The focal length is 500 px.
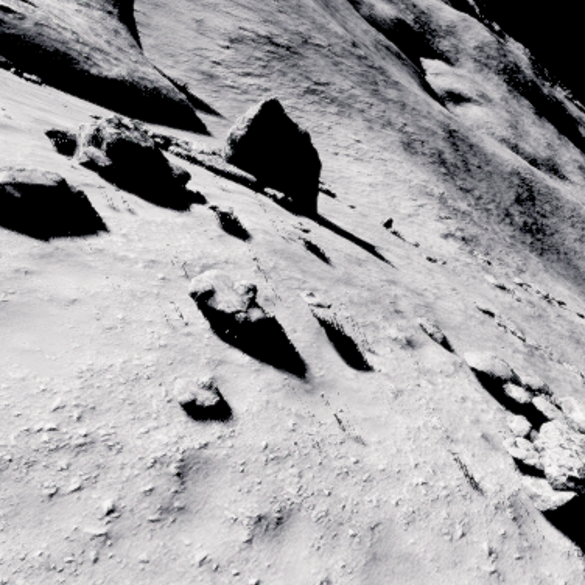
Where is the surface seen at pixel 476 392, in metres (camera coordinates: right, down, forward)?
(3.31, 1.82, 8.51)

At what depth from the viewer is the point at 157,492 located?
4706 millimetres

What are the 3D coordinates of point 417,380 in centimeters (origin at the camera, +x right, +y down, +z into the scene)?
(216, 153, 825)

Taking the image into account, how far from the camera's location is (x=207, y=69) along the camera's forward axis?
45.2 metres

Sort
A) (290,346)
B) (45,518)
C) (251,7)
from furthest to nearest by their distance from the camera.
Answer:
1. (251,7)
2. (290,346)
3. (45,518)

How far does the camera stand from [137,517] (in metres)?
4.45

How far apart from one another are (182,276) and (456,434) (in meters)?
4.91

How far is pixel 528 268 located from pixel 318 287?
40.4 meters

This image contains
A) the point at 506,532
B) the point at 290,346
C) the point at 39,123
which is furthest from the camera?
the point at 39,123

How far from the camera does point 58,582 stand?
3840 mm

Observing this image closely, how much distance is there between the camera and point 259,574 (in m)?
4.38

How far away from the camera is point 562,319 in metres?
29.2

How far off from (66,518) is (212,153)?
16.2m

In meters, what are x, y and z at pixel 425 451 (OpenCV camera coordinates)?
(1.81, 2.17, 6.37)

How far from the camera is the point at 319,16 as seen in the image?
80.6m

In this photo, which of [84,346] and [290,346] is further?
[290,346]

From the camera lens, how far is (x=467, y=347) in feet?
36.5

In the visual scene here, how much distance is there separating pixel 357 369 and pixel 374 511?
9.59ft

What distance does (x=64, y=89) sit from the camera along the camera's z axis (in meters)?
22.4

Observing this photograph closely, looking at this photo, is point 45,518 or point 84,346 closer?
point 45,518

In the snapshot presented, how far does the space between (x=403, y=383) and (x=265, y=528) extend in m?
3.96

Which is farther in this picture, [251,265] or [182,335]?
[251,265]

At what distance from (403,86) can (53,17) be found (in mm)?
65699
